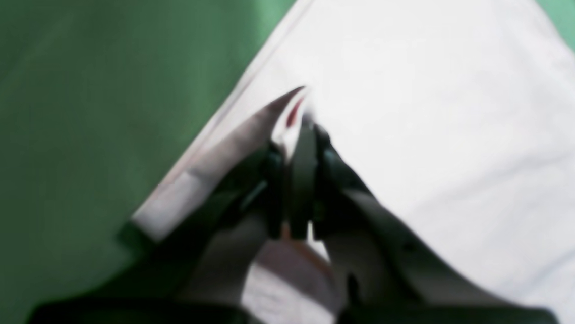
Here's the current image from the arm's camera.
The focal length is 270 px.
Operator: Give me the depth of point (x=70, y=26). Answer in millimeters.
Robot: It's roughly 150 mm from the lens.
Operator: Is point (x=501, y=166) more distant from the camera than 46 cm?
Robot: No
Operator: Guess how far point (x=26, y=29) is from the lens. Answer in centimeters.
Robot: Point (x=26, y=29) sits about 14.3 cm away.
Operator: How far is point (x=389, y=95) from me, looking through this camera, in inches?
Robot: The depth is 8.4 in.
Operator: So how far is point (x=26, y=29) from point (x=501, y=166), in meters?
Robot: The distance is about 0.360 m.
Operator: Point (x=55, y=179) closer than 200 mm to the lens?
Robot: Yes
